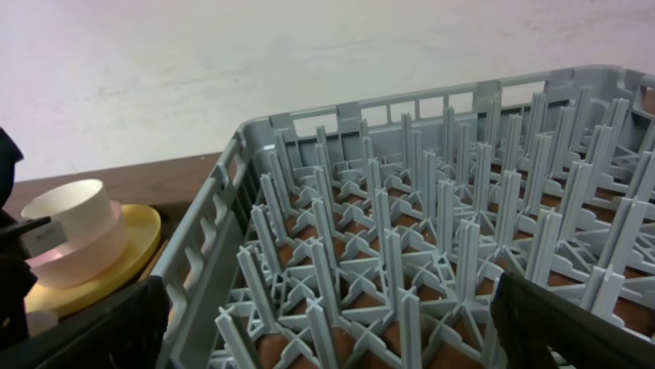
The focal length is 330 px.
- In a list sorted by increasing x-coordinate, would an object exactly at the image centre come before or after the yellow plate seen at (69, 300)?
- after
- Imagine wiping the image blank with a sideways stroke beginning at the left border. Does the pink bowl seen at (64, 267) vanish ahead of the centre point?
- yes
